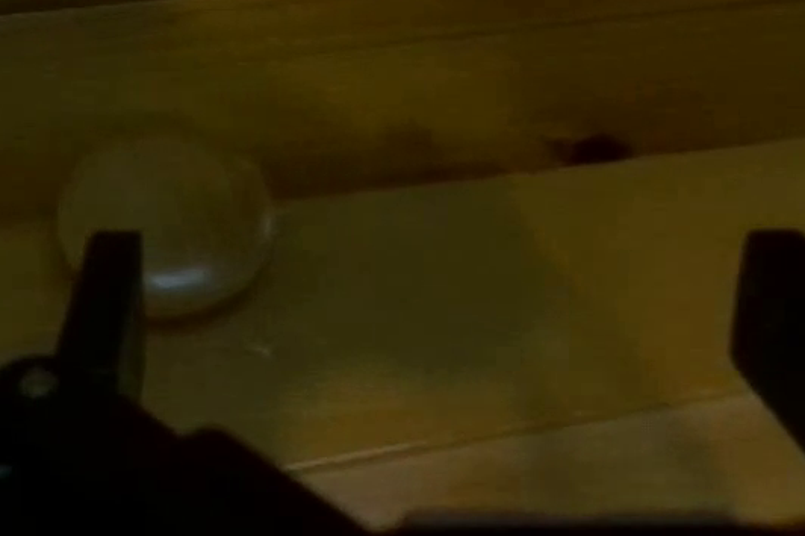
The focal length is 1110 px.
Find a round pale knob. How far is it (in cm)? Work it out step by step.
Location: (173, 215)
Edges: (77, 165), (259, 276)
Size in the image = sqrt((259 - 77)**2 + (276 - 165)**2) = 213 px
Real size ~ 4.6 cm
Distance from the camera = focal length * real size / size in the image = 1110 * 4.6 / 213 = 24.0 cm
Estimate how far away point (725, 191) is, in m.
0.26
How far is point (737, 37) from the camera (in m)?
0.30
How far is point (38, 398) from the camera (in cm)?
11.2
